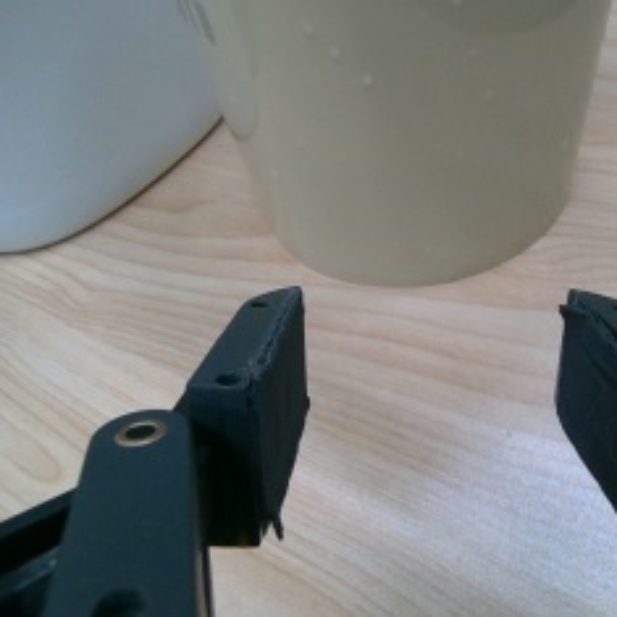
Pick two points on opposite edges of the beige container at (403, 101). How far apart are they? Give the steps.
True size ~ 11.6 cm
Opposite edges: (242, 143), (576, 143)
Apparent size = 576 - 242 = 334 px
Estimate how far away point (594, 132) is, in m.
0.261
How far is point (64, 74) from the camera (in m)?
0.228
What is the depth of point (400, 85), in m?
0.150
